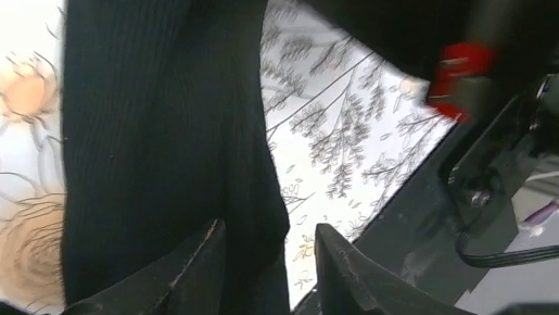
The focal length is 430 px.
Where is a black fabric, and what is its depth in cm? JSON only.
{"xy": [166, 151], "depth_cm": 14.2}
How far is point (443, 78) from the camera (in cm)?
9.1
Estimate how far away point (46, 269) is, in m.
0.145
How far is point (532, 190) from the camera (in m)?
0.316
